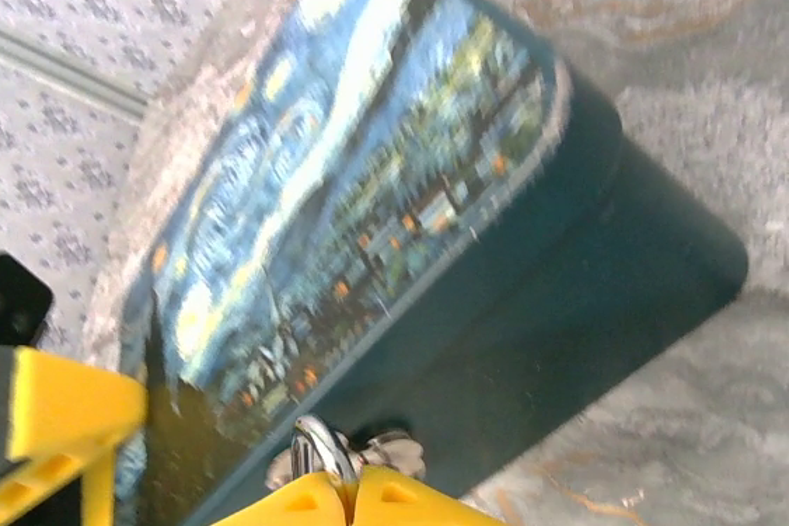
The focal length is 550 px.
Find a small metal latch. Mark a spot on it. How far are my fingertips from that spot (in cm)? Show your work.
Where the fingertips would meet: pixel (348, 501), depth ≈ 9.3 cm
Small metal latch: pixel (320, 448), depth ≈ 9.0 cm
Forward = object depth - fingertip depth = 9.0 - 9.3 = -0.3 cm
Right of the fingertips ≈ -0.5 cm
Down from the fingertips ≈ -1.0 cm
Distance = sqrt(forward^2 + right^2 + down^2) = sqrt((-0.3)^2 + (-0.5)^2 + (-1.0)^2) = 1.2 cm
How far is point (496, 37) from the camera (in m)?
0.089
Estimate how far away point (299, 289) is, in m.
0.117
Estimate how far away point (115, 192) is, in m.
0.789
